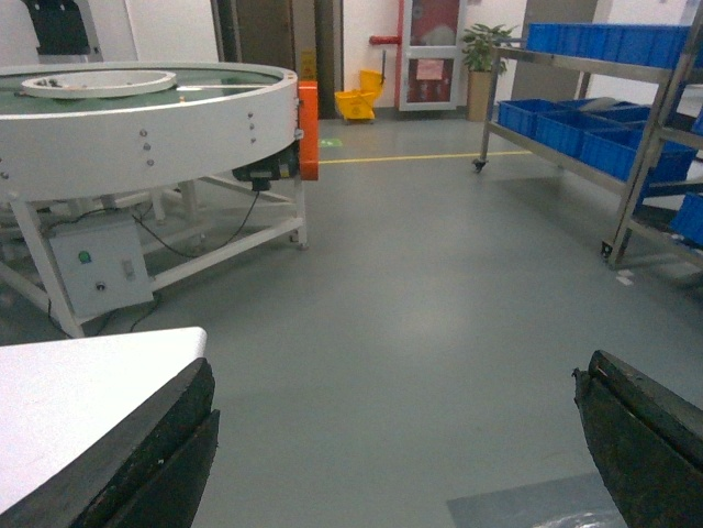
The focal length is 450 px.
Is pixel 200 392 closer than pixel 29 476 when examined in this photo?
Yes

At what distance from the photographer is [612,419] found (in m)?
0.092

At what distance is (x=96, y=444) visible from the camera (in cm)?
7.3

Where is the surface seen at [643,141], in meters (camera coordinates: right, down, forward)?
(1.244, -0.589, 1.950)

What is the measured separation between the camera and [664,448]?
0.078 m

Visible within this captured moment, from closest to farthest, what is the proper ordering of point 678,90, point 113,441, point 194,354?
1. point 113,441
2. point 194,354
3. point 678,90

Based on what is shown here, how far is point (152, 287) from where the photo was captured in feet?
5.685

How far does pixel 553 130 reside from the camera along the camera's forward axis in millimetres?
2634

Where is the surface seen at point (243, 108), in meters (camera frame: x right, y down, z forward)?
(-0.409, -0.576, 1.533)

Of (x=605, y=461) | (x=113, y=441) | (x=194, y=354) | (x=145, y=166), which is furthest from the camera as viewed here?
(x=145, y=166)

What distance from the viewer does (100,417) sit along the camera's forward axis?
40.4cm

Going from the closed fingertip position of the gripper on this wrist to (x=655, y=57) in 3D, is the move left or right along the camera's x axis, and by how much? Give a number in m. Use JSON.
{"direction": "right", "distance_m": 1.260}

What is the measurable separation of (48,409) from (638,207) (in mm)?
2301

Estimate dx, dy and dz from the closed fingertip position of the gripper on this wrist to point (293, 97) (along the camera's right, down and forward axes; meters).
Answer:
(-0.291, -0.762, 1.749)

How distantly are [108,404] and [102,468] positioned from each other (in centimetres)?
41.5

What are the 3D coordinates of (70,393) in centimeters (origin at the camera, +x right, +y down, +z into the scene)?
(-28.4, 11.6, 43.1)

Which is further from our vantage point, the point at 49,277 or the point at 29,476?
the point at 49,277

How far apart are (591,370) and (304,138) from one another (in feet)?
6.491

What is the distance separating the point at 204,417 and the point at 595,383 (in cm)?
8.5

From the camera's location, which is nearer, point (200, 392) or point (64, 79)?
point (200, 392)

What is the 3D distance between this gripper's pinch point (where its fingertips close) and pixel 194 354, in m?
0.426

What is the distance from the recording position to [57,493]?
0.209ft

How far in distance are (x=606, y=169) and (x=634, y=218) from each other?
0.341 m

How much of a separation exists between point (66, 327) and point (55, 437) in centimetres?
133.4

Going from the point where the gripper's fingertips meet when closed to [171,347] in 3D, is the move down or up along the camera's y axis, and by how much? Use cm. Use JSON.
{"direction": "down", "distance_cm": 5.7}

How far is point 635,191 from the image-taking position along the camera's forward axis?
78.92 inches

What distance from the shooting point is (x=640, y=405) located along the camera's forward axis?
0.083 meters
